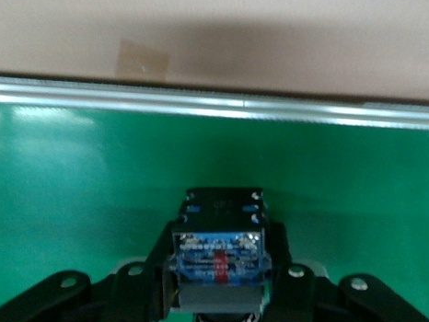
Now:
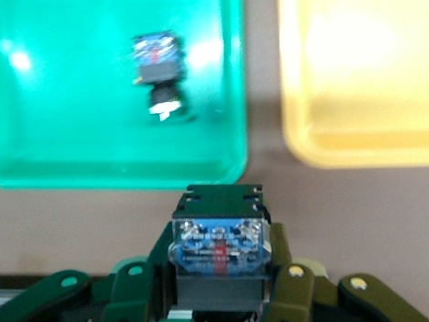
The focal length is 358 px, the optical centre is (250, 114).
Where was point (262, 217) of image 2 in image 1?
moved
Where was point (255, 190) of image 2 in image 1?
moved
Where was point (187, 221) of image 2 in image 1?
moved
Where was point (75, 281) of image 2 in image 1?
on the gripper
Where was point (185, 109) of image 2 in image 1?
out of view
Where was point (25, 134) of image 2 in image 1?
out of view
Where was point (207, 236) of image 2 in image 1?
moved
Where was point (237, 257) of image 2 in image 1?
moved
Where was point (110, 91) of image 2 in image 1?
out of view
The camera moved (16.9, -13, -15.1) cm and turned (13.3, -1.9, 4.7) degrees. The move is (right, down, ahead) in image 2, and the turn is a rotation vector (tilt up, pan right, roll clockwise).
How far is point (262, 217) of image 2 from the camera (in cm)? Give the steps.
In image 1: it moved, so can't triangulate
Depth by eye ≈ 12.6 cm
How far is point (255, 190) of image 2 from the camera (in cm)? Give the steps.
In image 1: it moved, so can't triangulate
Depth by eye ≈ 14.8 cm
